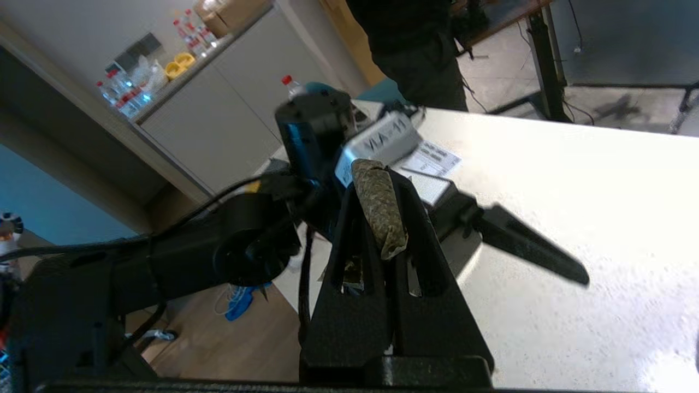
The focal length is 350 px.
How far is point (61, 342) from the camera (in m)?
0.23
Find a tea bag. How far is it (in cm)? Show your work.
Position in the image: (379, 207)
Edges: (364, 212), (396, 202)
Apparent size = √((396 - 364)² + (212 - 202)²) = 34 px
Physical size ≈ 1.0 cm
Depth = focal length · physical size / apparent size = 350 · 1.0 / 34 = 10.3 cm
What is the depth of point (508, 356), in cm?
46.0
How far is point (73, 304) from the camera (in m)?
0.23
